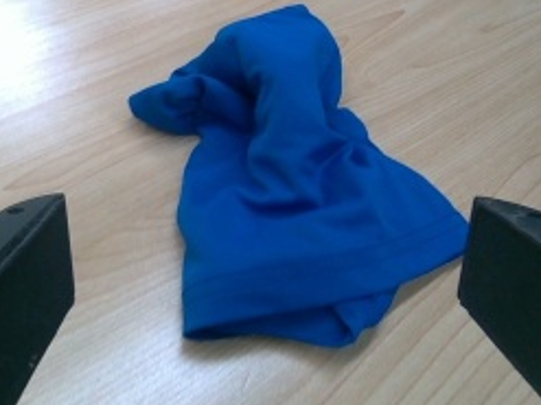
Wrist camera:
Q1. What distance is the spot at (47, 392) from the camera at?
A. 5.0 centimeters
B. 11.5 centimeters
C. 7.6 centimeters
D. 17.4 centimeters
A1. D.

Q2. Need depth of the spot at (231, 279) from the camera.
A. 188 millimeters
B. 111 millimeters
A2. A.

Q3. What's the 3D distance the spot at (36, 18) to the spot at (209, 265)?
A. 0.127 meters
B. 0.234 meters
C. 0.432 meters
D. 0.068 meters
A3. B.

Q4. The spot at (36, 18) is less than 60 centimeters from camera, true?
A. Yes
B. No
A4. A.

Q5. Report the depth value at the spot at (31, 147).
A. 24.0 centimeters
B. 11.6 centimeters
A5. A.

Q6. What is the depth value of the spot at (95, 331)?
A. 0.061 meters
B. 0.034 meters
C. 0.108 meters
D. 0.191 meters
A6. D.

